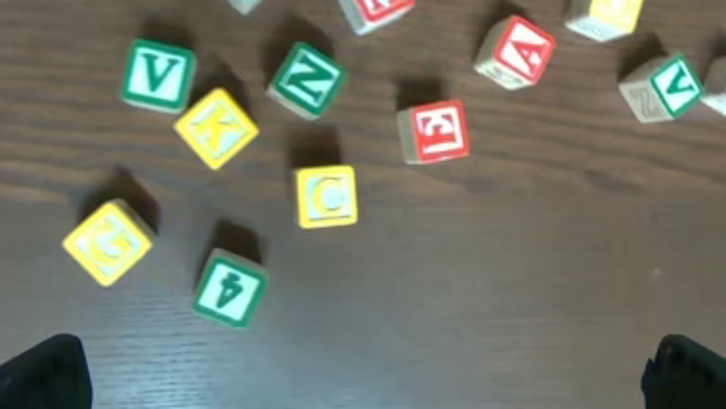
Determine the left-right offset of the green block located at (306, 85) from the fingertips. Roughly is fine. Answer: Left: 1 in.
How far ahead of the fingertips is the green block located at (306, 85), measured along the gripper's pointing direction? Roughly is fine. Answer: About 9 in.
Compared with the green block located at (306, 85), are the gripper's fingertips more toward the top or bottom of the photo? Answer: Bottom.
